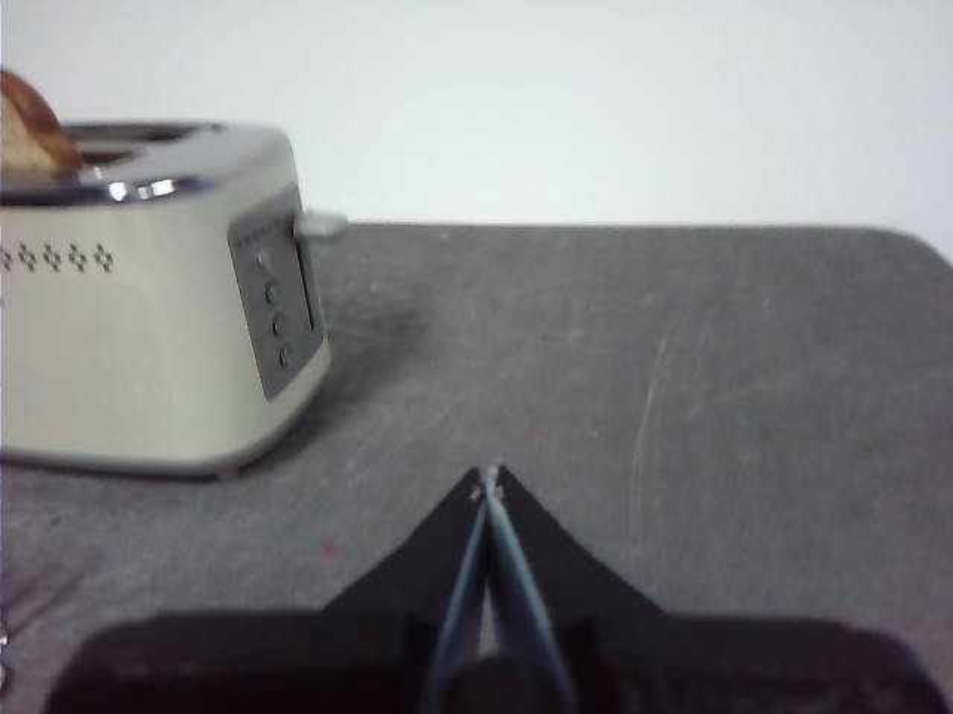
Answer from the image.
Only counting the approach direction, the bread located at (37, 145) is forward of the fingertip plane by 24.7 centimetres.
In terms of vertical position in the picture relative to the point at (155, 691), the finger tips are further up.
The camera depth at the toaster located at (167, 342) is 34.2 centimetres.
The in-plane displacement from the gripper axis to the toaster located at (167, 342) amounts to 16.3 centimetres to the left and 4.6 centimetres down.
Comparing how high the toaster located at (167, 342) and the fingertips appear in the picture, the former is higher.
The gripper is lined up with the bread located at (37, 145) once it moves 22.5 centimetres to the left and 4.9 centimetres up.
